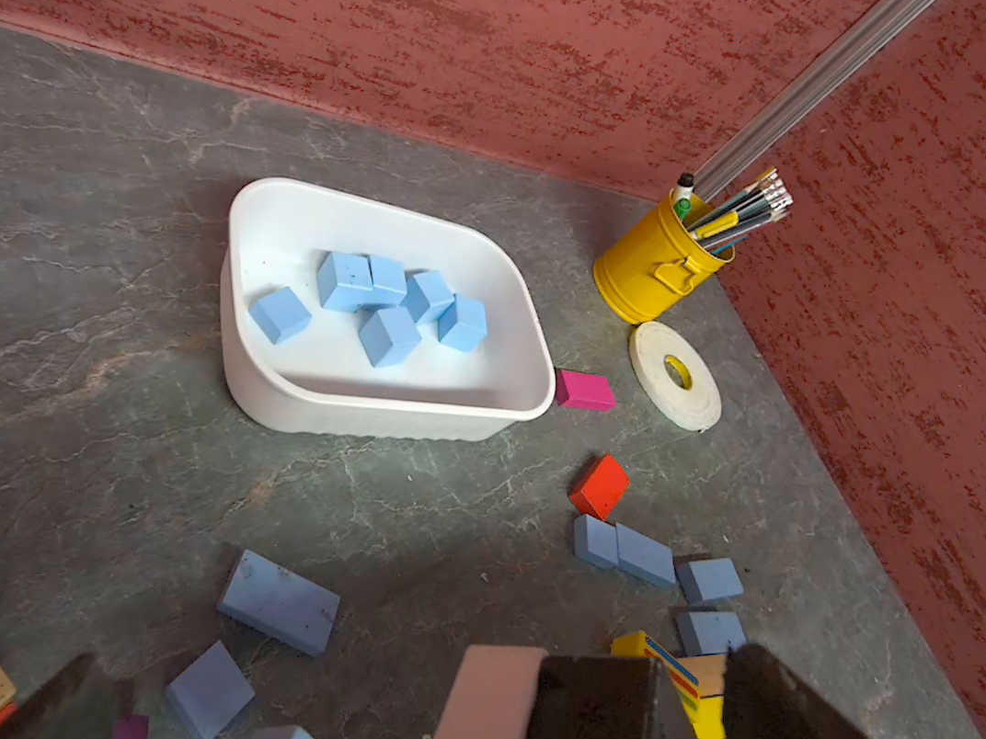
Would shifting the gripper slightly leftward, as seen by the camera, bring it nearer to the blue cube near (x=343, y=278)?
A) no B) yes
=> B) yes
Suppose the gripper grabbed at its current spot and missed the blue cube near (x=343, y=278); from the camera's view, was the blue cube near (x=343, y=278) to the left or right of the miss?
A) left B) right
=> A) left
To slide the blue block near (x=269, y=599) away from the centre of the photo, which side of it should you push on, right or left?
A) left B) right
=> B) right
